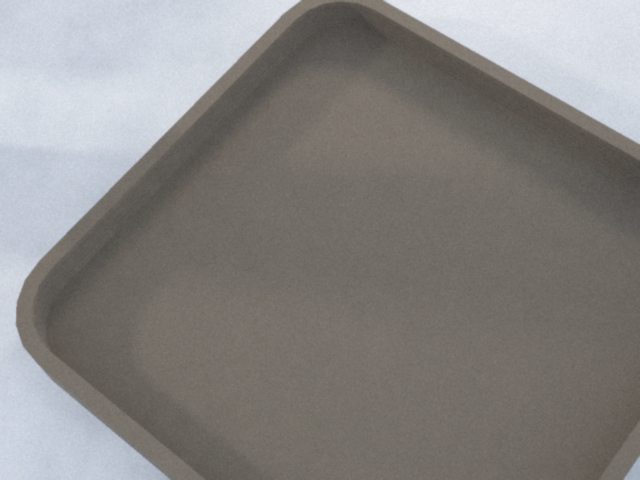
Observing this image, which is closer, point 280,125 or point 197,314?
point 197,314

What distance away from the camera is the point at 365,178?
1.558ft

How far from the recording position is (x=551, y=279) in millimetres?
444

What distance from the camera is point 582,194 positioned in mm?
462

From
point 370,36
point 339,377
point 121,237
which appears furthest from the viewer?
point 370,36

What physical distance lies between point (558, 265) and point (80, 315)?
20.7 centimetres

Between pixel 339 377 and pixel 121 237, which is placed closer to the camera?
pixel 339 377

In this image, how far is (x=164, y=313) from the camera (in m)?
0.452

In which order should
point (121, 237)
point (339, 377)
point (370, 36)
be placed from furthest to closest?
point (370, 36) → point (121, 237) → point (339, 377)

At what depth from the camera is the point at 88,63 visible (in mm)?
523

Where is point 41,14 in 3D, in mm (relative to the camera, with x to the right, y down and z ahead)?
(-144, -116, 540)

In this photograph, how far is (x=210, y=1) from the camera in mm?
535

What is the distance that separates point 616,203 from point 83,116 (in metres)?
0.254

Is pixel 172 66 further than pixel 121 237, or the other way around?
pixel 172 66

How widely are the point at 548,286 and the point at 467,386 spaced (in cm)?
5.7

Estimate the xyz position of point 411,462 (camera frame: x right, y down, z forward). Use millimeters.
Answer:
(36, 88, 413)

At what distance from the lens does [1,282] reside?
46.9 cm

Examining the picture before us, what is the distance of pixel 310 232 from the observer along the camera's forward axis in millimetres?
464

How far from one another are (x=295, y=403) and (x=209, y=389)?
3.7 centimetres

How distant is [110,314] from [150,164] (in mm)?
69

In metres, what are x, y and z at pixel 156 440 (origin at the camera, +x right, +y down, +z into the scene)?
(-0.064, 0.078, 0.407)

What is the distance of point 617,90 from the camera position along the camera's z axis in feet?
1.605

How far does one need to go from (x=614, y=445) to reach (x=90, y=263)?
0.773 ft
